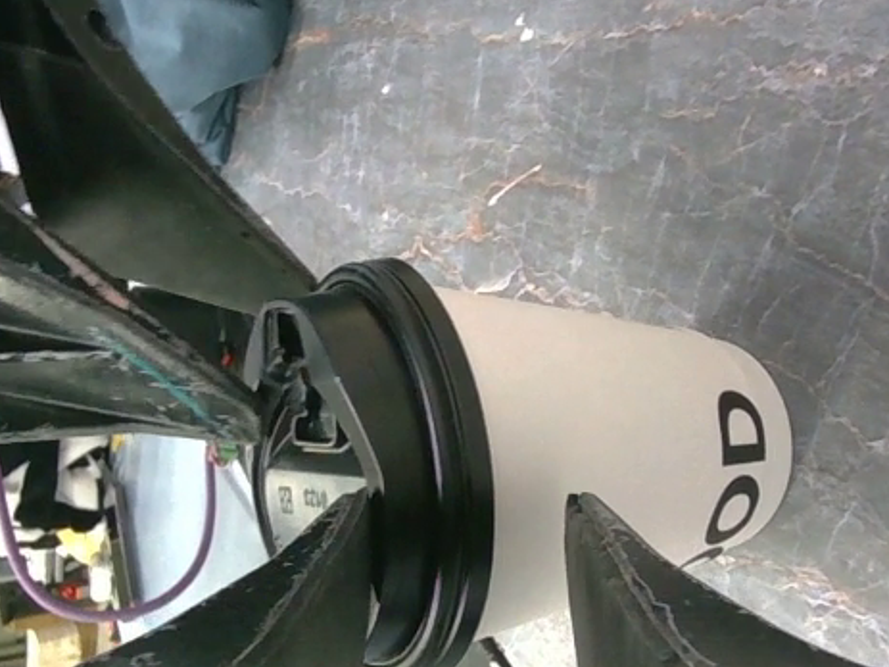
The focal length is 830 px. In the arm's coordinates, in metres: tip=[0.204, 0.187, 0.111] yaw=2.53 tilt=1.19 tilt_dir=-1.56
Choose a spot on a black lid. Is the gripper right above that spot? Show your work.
Black lid: pixel (354, 366)
Where the gripper would land: (469, 511)
Gap right in the image ≈ -0.011 m
Gap up in the image ≈ 0.026 m
Image right, in the arm's axes = (cos(yaw), sin(yaw)) = (cos(2.53), sin(2.53)) = (-0.819, 0.574)
Image up, in the arm's axes = (-sin(yaw), cos(yaw)) = (-0.574, -0.819)
Move = gap right * image right + gap up * image up = -0.011 * (-0.819, 0.574) + 0.026 * (-0.574, -0.819) = (-0.006, -0.028) m
New position = tip + move = (0.204, 0.187) + (-0.006, -0.028) = (0.198, 0.159) m
Distance to move = sqrt((-0.006)^2 + (-0.028)^2) = 0.029 m
Lined up (within 0.02 m)? 0.029 >= 0.02, so no
